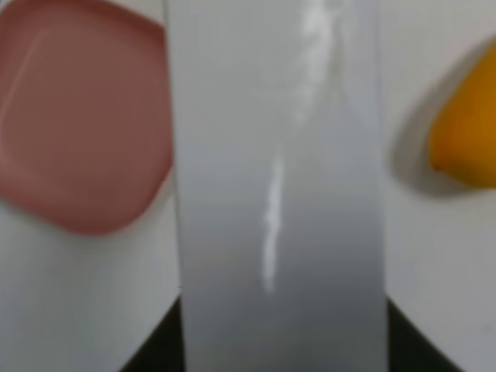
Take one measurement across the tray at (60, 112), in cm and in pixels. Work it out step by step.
True size ≈ 13.1 cm
Edges: (30, 213), (118, 5)
Size in pixels = √((118 - 30)² + (213 - 5)²) = 226 px
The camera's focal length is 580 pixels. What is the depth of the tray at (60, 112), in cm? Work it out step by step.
Depth = focal length × true size / size in pixels = 580 × 13.1 / 226 = 33.6 cm
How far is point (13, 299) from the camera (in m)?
0.331
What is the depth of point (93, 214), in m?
0.334
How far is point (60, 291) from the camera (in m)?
0.330
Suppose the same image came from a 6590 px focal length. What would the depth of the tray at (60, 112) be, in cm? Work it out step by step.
Depth = focal length × true size / size in pixels = 6590 × 13.1 / 226 = 382.0 cm
